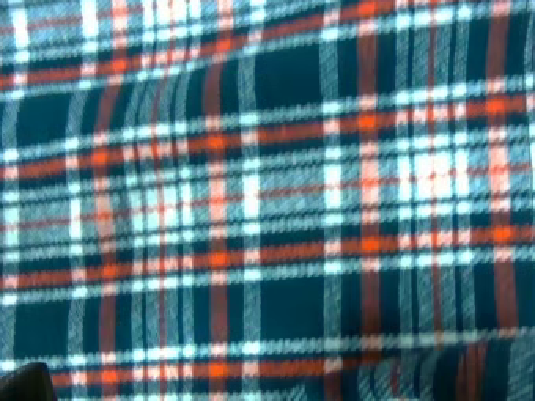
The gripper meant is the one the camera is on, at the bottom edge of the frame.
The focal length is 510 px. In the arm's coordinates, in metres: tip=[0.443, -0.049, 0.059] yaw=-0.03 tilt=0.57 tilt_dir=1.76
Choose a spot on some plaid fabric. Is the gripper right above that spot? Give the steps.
Plaid fabric: pixel (255, 173)
Spot straight below the gripper: (342, 344)
Offset right in the picture ≈ -0.029 m
Offset up in the picture ≈ 0.054 m
Picture right, in the arm's axes = (cos(yaw), sin(yaw)) = (cos(-0.03), sin(-0.03)) = (1.000, -0.030)
Picture up, in the arm's axes = (-sin(yaw), cos(yaw)) = (0.030, 1.000)
Move = offset right * picture right + offset up * picture up = -0.029 * (1.000, -0.030) + 0.054 * (0.030, 1.000) = (-0.027, 0.055) m
Goal = tip + move = (0.443, -0.049) + (-0.027, 0.055) = (0.416, 0.006) m
Length of the move = sqrt((-0.027)^2 + 0.055^2) = 0.061 m
Lined up (within 0.02 m)? 0.061 >= 0.02, so no
